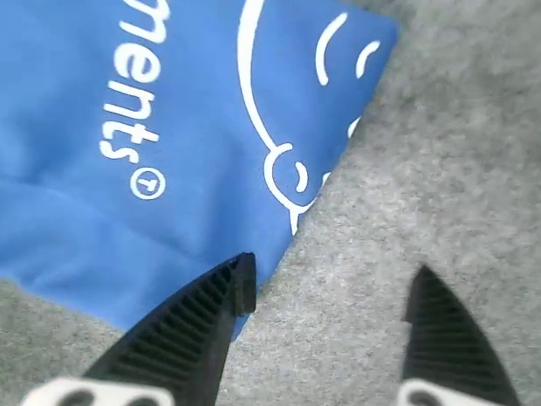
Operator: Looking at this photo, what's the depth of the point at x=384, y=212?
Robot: I'd estimate 17.3 centimeters.
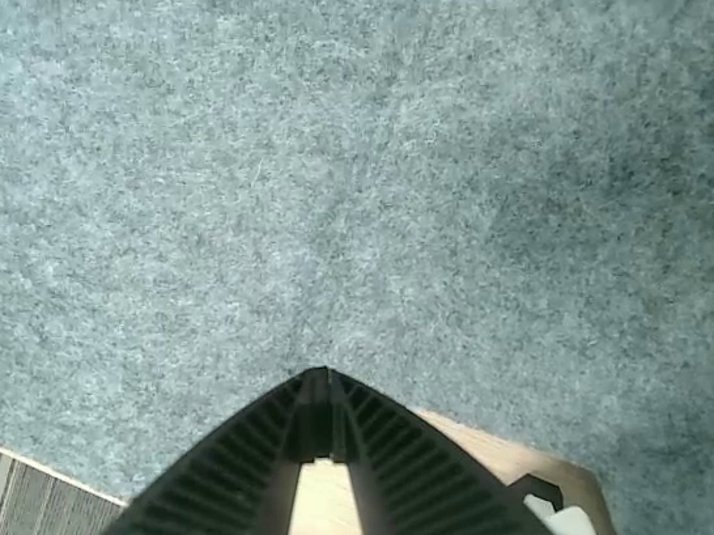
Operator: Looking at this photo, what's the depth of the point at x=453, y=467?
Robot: I'd estimate 9.4 centimeters.
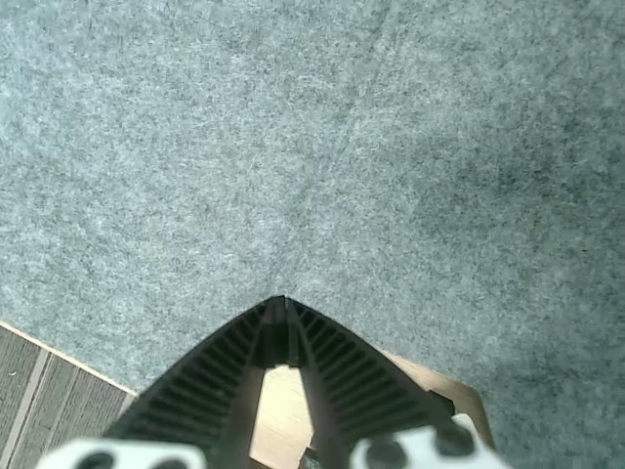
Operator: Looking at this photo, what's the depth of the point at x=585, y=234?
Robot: I'd estimate 21.6 centimeters.
